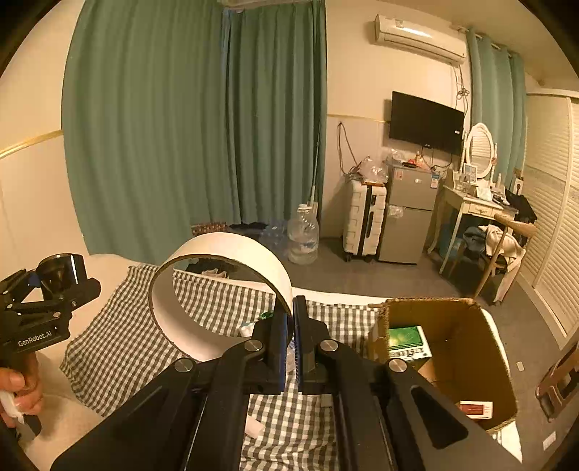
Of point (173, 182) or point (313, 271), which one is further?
point (313, 271)

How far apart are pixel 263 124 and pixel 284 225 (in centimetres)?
97.8

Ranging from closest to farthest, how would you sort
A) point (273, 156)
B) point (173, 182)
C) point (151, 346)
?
point (151, 346) < point (173, 182) < point (273, 156)

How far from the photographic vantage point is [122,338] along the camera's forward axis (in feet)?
1.35

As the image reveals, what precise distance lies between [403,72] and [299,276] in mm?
1980

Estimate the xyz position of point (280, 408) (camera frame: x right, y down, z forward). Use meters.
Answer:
(-0.016, 0.292, 0.317)

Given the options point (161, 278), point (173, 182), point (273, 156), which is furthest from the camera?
point (273, 156)

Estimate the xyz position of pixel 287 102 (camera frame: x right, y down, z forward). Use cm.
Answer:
(-1.2, -126.5, 173.9)

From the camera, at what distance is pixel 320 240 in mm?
2128

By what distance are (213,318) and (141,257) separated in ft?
2.91

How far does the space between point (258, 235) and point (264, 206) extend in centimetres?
35.5

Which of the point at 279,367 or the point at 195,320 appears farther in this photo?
the point at 195,320

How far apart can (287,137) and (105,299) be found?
1877 mm

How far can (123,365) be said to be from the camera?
1.144ft

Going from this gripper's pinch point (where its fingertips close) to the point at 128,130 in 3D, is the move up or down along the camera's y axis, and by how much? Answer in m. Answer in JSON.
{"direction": "up", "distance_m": 0.600}

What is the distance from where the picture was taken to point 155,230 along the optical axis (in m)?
1.16

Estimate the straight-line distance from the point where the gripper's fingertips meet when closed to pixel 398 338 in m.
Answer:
0.32

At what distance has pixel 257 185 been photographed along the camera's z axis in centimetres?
216.7

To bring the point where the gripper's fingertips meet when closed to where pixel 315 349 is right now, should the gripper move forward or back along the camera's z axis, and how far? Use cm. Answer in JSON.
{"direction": "back", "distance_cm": 5.0}

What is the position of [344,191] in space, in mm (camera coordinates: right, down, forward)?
(504, -474, 1962)

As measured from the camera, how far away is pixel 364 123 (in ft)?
5.41

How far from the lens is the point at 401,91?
1418 millimetres

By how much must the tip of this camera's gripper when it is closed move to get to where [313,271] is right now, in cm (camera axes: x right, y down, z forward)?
(18.5, 17.9, 155.2)

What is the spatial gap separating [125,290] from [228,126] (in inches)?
71.49

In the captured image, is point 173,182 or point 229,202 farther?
point 229,202

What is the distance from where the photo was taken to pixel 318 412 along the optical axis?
30.9cm

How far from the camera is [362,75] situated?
4.758 feet
